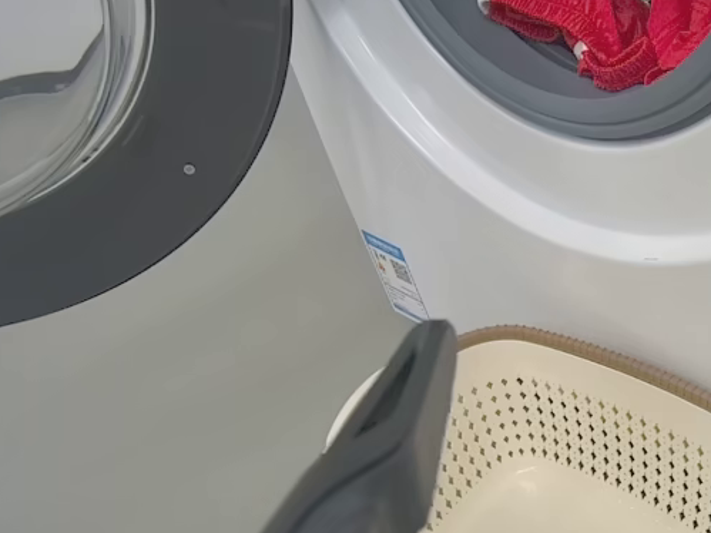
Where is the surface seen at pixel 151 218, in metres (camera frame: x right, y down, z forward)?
(-0.135, -0.033, 0.545)

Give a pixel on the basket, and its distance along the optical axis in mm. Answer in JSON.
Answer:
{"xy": [584, 429], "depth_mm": 510}

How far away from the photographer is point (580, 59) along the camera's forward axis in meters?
0.428

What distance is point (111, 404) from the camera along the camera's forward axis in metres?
0.826

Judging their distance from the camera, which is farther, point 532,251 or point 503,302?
point 503,302

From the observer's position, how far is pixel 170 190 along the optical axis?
538 mm

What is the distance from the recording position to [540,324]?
53.4cm

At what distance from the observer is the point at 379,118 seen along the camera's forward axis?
54.1 centimetres

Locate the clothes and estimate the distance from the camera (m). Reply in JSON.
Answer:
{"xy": [630, 7], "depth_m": 0.409}

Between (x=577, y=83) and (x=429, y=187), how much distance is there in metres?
0.159

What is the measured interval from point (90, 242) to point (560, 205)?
32.0 cm

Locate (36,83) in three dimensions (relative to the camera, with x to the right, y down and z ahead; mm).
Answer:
(-185, -110, 481)

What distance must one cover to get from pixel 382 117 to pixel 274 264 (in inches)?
17.49

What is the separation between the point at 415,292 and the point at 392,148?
18.4cm

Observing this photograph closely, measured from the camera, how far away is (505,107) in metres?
0.442

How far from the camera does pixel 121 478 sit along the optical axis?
72.7 centimetres

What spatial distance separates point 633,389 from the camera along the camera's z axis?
1.479 feet
